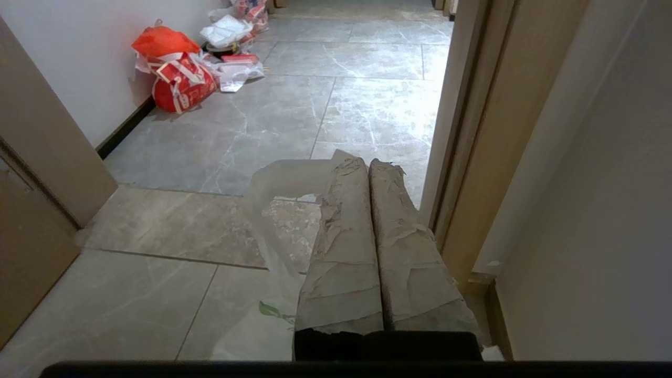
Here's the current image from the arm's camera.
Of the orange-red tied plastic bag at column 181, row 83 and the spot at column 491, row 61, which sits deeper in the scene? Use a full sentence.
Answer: Out of the orange-red tied plastic bag at column 181, row 83 and the spot at column 491, row 61, the one further from the camera is the orange-red tied plastic bag at column 181, row 83.
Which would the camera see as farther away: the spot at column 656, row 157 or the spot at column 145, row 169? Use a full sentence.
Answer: Between the spot at column 145, row 169 and the spot at column 656, row 157, the one that lies farther from the camera is the spot at column 145, row 169.
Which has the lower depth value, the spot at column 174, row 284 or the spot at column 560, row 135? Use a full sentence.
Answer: Between the spot at column 174, row 284 and the spot at column 560, row 135, the lens is nearest to the spot at column 560, row 135.
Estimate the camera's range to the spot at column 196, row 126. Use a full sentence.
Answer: The distance between the camera and the spot at column 196, row 126 comes out to 137.2 cm.
